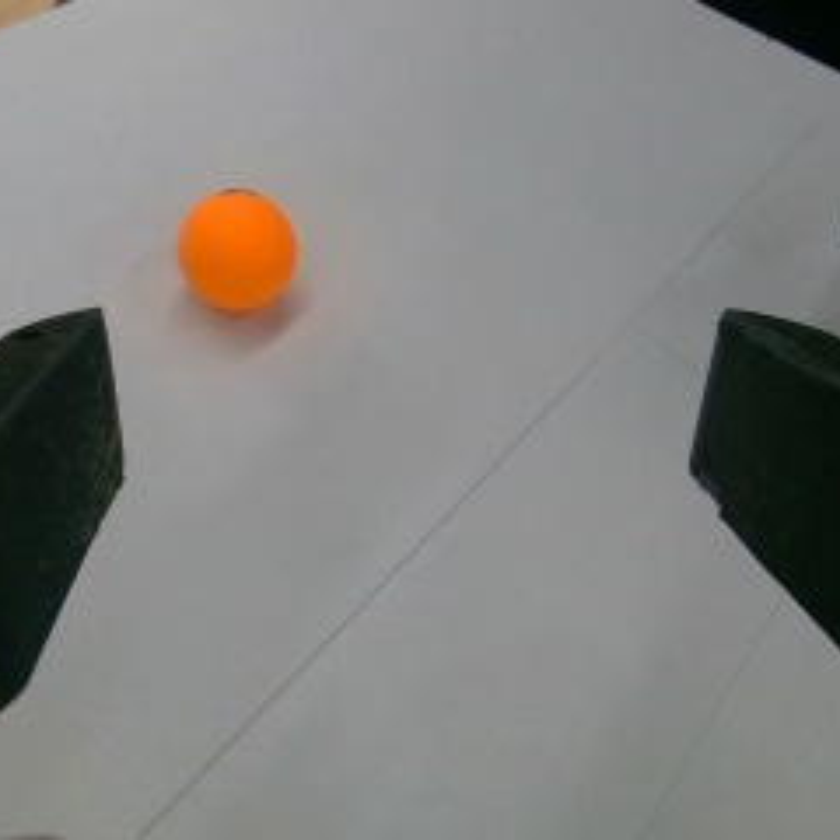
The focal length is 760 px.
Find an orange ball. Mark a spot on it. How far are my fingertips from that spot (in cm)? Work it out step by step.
Where the fingertips would meet: at (393, 387), depth ≈ 10.8 cm
Orange ball: at (239, 246), depth ≈ 24.2 cm
Ahead = object depth - fingertip depth = 24.2 - 10.8 = 13.4 cm
Right of the fingertips ≈ -4.3 cm
Down from the fingertips ≈ -5.1 cm
Total distance = √(ahead² + right² + down²) = √(13.4² + (-4.3)² + (-5.1)²) = 15.0 cm
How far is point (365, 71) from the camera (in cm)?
35.9
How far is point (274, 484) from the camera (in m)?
0.234
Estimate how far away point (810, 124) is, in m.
0.380
